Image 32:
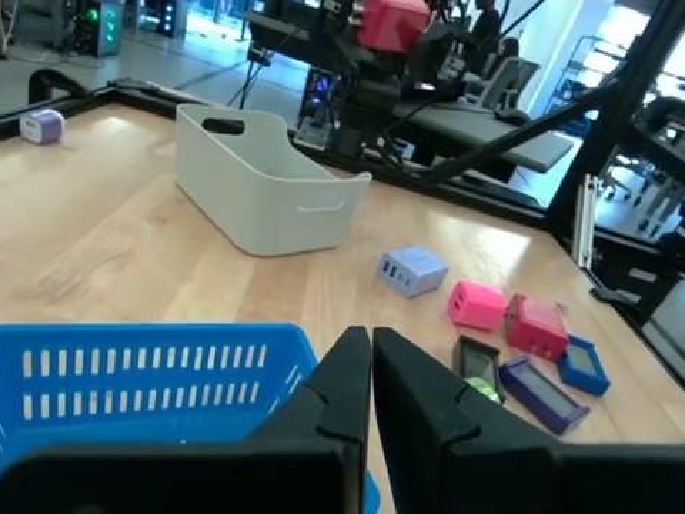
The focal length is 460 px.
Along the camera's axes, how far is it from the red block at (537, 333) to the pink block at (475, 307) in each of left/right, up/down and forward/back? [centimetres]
left by 5.3; up by 2.2; forward by 0.6
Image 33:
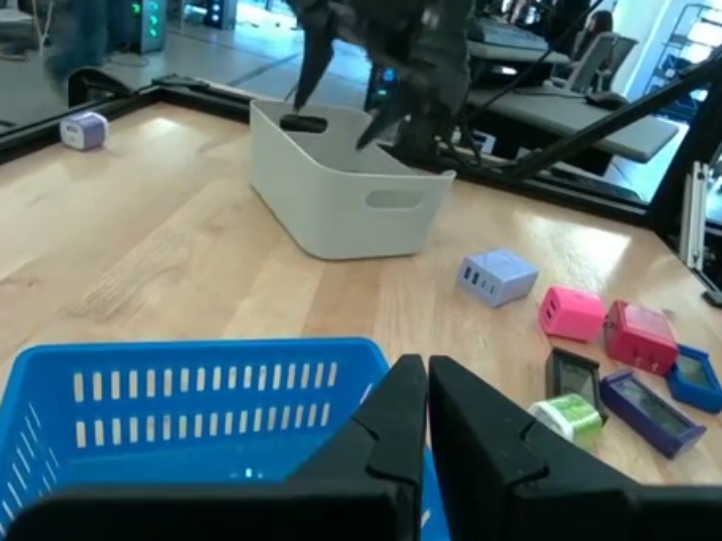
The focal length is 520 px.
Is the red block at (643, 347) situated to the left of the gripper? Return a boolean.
False
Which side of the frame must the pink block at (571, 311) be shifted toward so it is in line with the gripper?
left
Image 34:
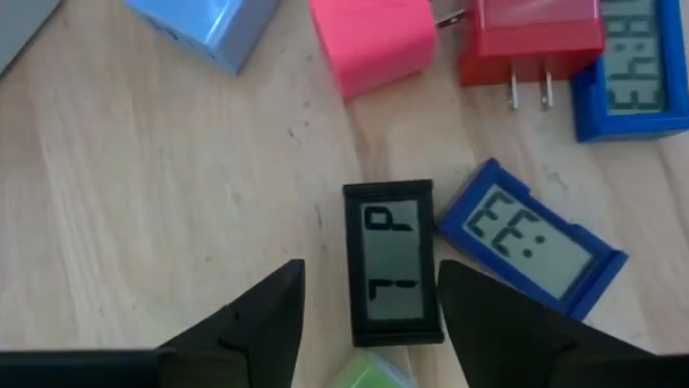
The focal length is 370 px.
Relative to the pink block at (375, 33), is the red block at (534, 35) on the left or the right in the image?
right
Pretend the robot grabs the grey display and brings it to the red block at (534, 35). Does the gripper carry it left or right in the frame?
right
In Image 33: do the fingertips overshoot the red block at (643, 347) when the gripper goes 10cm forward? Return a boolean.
False
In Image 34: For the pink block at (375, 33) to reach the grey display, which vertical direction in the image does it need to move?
down
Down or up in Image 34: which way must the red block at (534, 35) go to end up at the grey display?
down
